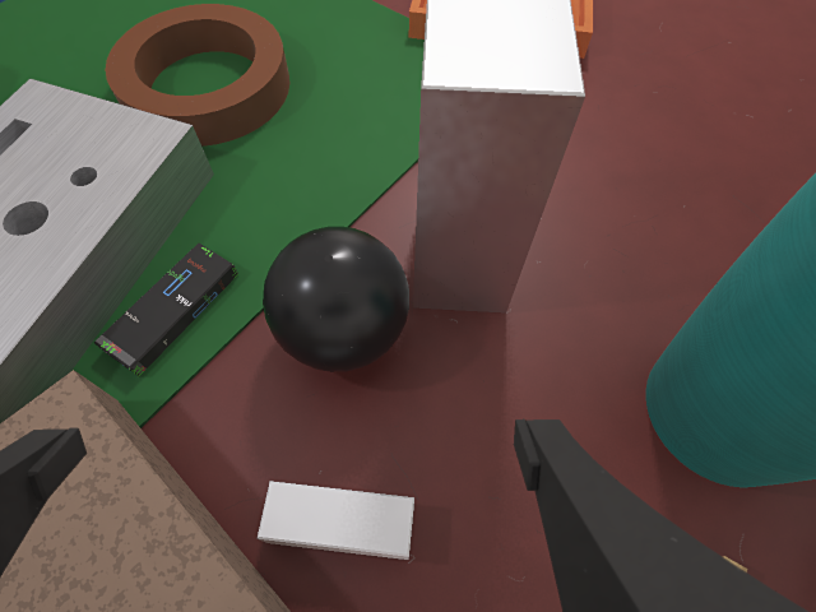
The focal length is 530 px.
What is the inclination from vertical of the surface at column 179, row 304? 90 degrees
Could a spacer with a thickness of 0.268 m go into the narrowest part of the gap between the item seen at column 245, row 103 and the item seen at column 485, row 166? no
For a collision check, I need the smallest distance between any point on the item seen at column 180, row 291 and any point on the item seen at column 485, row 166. 0.095 m
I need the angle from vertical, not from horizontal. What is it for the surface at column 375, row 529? 90 degrees
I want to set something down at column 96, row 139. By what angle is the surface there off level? 0 degrees
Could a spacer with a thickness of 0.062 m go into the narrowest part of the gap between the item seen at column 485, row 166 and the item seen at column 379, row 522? yes
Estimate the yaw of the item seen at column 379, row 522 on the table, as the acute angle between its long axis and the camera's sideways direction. 6 degrees
